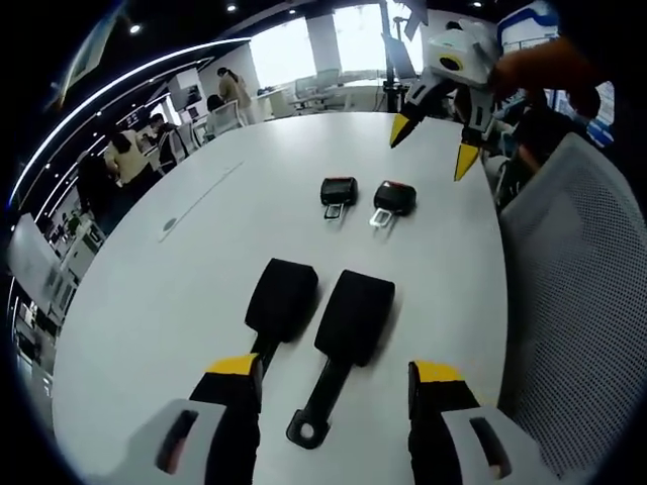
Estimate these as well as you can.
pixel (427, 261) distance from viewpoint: 22.4 cm
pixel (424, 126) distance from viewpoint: 50.1 cm
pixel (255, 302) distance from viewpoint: 19.0 cm
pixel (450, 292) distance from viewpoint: 19.7 cm
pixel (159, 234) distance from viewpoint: 35.1 cm
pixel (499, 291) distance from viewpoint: 18.4 cm
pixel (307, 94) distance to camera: 284.5 cm
